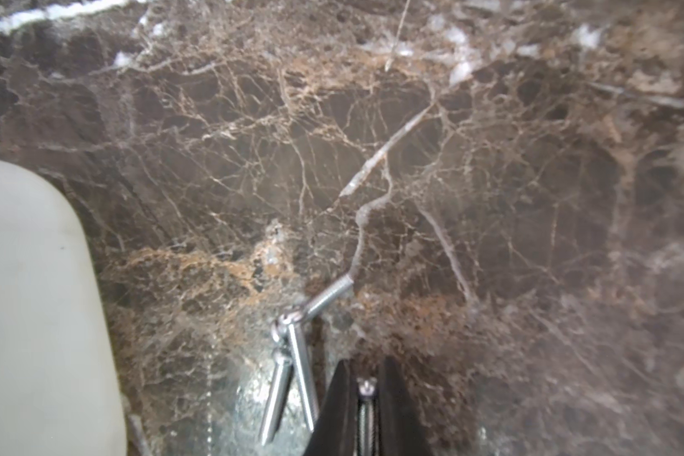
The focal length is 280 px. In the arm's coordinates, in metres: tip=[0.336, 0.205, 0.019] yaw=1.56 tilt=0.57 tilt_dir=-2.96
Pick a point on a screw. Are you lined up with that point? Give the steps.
Screw: pixel (366, 387)
Spot straight below the gripper: (364, 374)
Error right in the picture ~ 0.000 m
Error up in the picture ~ -0.003 m
Picture right, in the arm's axes = (cos(yaw), sin(yaw)) = (cos(1.56), sin(1.56)) = (0.011, 1.000)
Picture up, in the arm's axes = (-sin(yaw), cos(yaw)) = (-1.000, 0.011)
Move = error right * picture right + error up * picture up = 0.000 * (0.011, 1.000) + (-0.003) * (-1.000, 0.011) = (0.003, 0.000) m
Goal = tip + move = (0.336, 0.205) + (0.003, 0.000) = (0.339, 0.205) m
Distance to move = sqrt(0.003**2 + 0.000**2) = 0.003 m
Lined up (within 0.02 m)? 0.003 < 0.02, so yes
